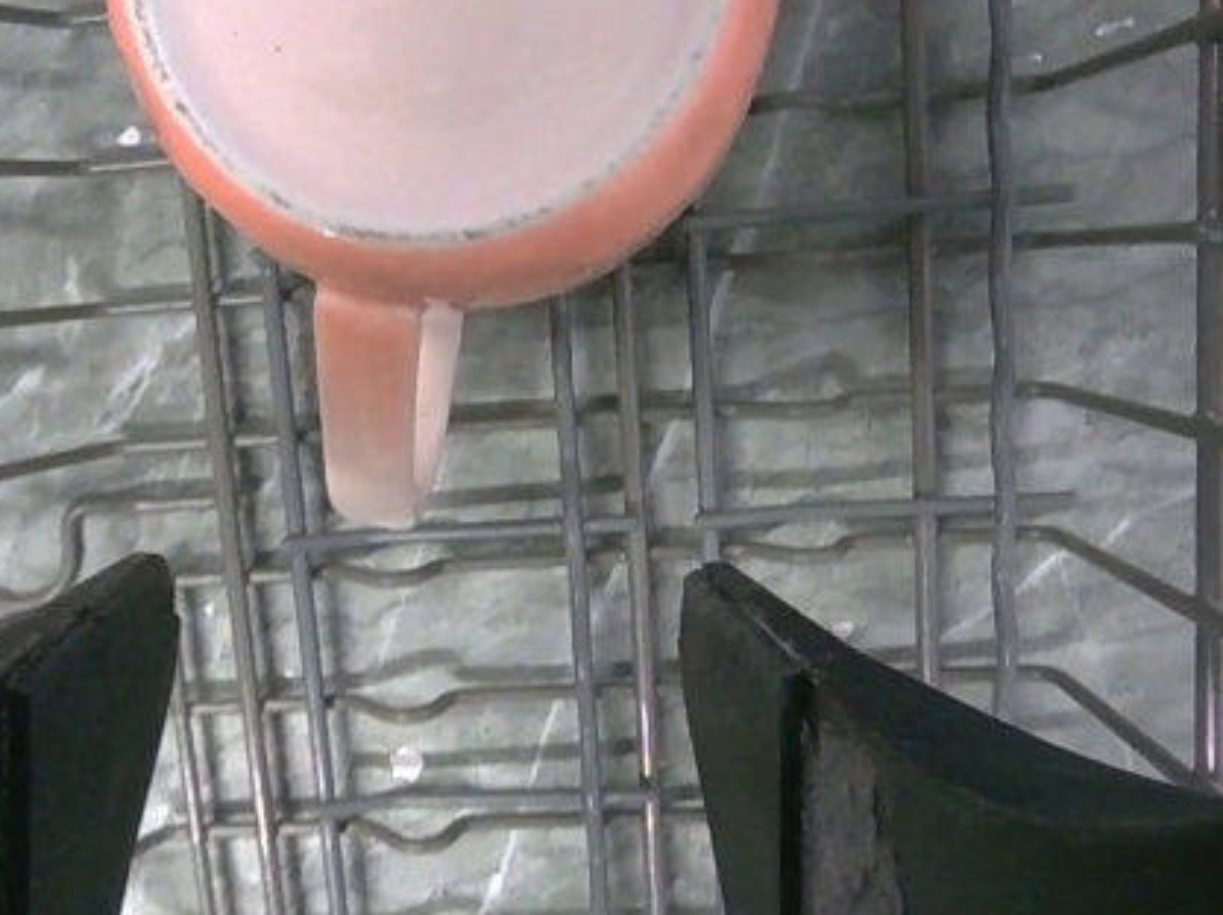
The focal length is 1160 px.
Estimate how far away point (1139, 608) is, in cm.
23.6
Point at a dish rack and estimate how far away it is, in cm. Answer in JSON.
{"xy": [1104, 174], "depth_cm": 22.3}
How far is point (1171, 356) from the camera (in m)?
0.229
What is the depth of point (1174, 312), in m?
0.227
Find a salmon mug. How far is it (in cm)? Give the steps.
Position in the image: (444, 1)
Opposite edges: (156, 139), (734, 139)
Size in the image = 734 − 156 = 578 px
Physical size ≈ 7.0 cm
Distance = focal length × physical size ÷ size in the image = 1160 × 7.0 ÷ 578 = 14.0 cm
